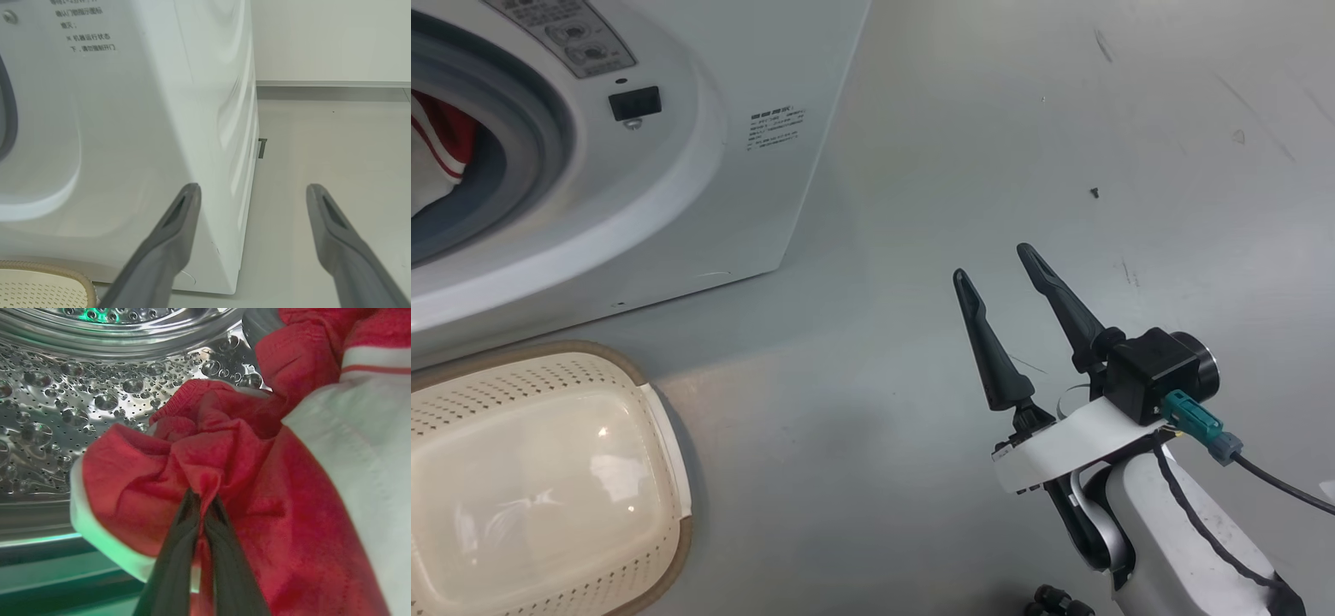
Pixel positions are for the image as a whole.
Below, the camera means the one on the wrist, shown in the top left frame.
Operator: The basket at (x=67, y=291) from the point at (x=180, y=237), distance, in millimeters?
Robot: 419 millimeters.
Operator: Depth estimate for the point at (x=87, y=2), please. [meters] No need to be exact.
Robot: 0.17 meters.
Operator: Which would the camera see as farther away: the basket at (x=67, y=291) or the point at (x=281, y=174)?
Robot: The point at (x=281, y=174).
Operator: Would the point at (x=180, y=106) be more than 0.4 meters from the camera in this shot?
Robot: No.
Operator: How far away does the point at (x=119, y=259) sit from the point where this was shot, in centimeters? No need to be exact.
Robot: 40 centimeters.
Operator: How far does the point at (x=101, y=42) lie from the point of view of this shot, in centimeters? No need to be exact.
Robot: 18 centimeters.
